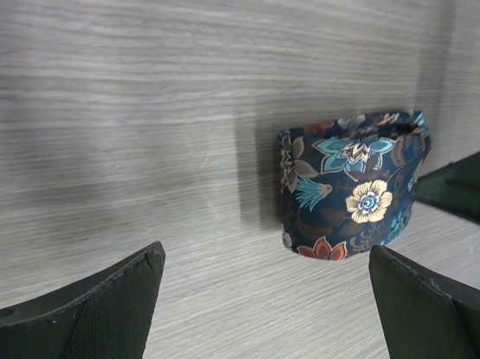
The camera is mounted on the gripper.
How far left/right must the TCP travel to sit in line with the fabric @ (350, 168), in centimetres?
About 4.1 centimeters right, I think.
What advance is still needed to bring the fingertips level with the fabric, in centimetres?
About 4.4 centimeters.
